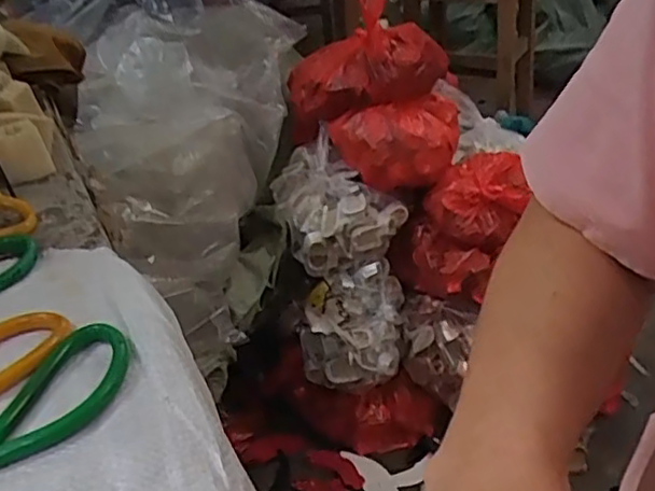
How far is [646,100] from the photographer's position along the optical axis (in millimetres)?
267

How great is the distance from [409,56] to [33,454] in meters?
0.993

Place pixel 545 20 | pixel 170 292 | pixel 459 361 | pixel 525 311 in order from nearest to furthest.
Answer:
pixel 525 311 < pixel 170 292 < pixel 459 361 < pixel 545 20

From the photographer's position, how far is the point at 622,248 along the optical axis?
305 millimetres

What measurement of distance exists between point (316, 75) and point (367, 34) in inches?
4.65

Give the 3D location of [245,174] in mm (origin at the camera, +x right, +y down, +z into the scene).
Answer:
(-134, -114, 1098)

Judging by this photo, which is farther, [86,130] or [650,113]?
[86,130]

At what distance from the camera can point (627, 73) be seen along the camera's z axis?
27.7 cm

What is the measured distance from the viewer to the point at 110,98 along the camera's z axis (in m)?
0.997

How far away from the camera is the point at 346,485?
111.5 centimetres

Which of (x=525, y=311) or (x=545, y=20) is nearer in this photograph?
(x=525, y=311)

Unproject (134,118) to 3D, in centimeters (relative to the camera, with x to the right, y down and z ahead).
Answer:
(-28.8, -18.8, 100.9)

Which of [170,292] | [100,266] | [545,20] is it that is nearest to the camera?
[100,266]

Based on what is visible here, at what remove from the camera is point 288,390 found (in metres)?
1.197

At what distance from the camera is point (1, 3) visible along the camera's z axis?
3.770 feet

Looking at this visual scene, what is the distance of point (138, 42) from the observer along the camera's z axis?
1003 millimetres

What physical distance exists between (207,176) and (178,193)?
0.054m

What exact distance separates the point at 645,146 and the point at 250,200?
0.887 meters

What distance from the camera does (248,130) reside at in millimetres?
1058

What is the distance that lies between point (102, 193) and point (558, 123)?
0.493 metres

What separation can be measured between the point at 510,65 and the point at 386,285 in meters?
1.085

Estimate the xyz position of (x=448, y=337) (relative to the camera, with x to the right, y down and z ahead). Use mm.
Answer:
(200, 152, 1117)

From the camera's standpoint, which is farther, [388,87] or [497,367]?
[388,87]
